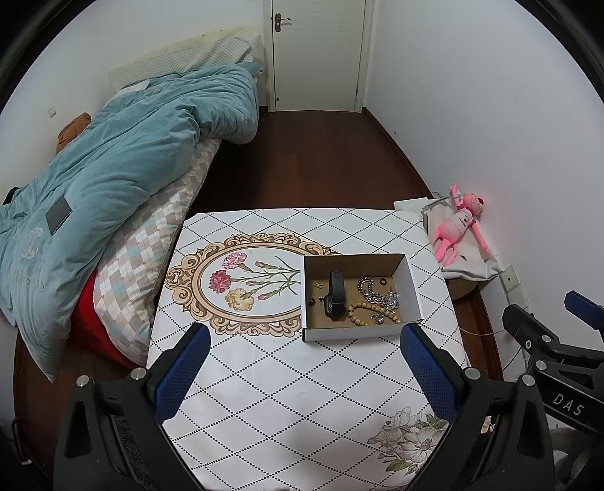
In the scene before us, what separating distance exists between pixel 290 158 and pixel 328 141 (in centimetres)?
36.9

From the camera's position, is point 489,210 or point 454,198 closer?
point 489,210

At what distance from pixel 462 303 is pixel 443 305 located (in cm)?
62.0

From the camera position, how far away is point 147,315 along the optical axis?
38.3cm

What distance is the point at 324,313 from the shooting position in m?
0.373

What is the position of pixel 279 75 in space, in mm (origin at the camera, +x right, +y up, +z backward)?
(-215, 1611, -1591)

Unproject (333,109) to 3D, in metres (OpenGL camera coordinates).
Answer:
(0.291, 1.437, -1.923)

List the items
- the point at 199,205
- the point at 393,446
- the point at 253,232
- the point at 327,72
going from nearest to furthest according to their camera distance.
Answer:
1. the point at 393,446
2. the point at 253,232
3. the point at 199,205
4. the point at 327,72

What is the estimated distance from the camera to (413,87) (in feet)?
3.311

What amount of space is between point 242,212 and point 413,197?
1086 mm

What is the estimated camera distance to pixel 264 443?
251mm

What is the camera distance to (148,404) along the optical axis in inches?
1.94

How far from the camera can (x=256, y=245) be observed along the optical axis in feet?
1.483

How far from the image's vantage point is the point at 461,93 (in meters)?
0.647

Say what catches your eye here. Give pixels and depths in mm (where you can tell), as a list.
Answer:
- beige bead bracelet (364, 315)
- black wristband (335, 297): 340 mm
- white diamond-pattern cloth (295, 385): 307 mm
- small dark ring (384, 281)
- teal quilt (113, 159)
- pink plush toy (459, 227): 748 mm

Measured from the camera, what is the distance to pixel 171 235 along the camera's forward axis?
0.482 metres

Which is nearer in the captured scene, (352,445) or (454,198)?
(352,445)

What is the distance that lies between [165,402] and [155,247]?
474mm
